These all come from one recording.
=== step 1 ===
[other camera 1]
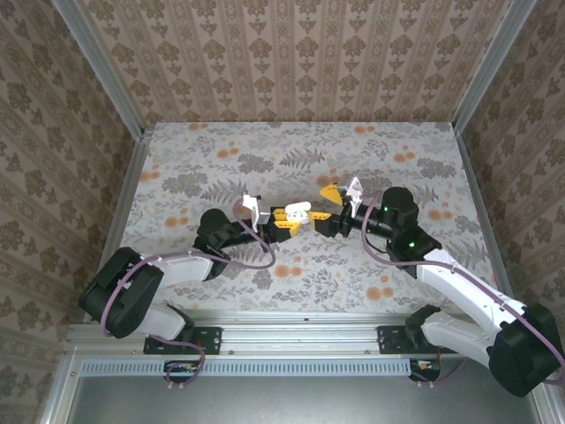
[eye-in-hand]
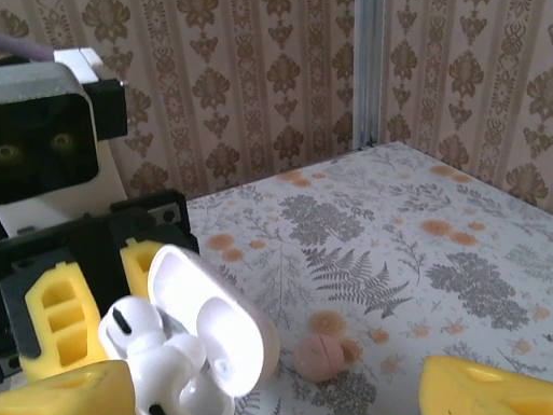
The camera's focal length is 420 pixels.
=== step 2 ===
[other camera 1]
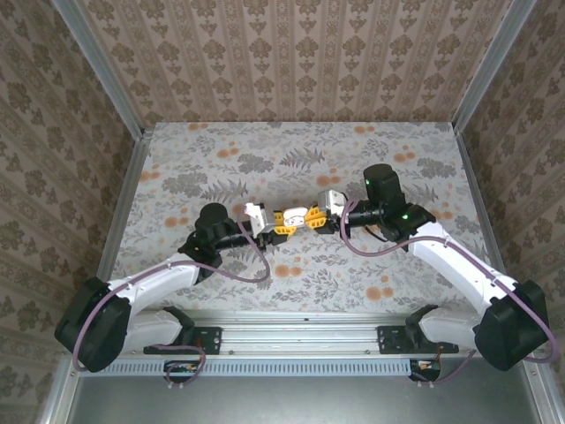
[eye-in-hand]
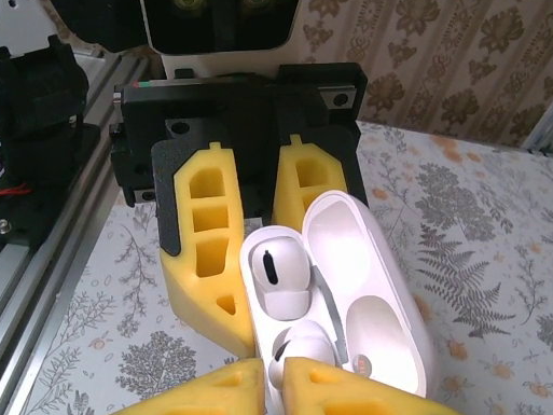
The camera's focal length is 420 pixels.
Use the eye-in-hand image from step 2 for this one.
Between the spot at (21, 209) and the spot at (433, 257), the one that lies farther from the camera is the spot at (433, 257).
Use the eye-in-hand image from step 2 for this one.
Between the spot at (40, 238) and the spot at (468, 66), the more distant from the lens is the spot at (468, 66).
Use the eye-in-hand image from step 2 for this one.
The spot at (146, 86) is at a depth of 14cm.
